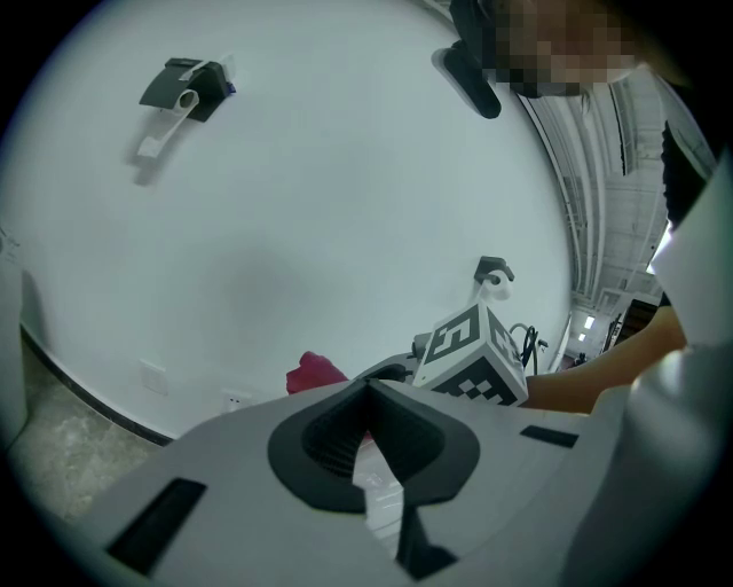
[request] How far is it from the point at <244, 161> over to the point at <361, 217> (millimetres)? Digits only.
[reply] 301
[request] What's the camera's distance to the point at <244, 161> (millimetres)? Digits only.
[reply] 275
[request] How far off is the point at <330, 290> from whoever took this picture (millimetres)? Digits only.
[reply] 417
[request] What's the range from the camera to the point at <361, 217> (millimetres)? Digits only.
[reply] 406
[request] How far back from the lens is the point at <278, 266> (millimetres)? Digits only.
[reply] 360
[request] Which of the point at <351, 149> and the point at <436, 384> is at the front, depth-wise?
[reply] point at <436, 384>
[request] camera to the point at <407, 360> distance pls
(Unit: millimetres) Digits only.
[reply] 205
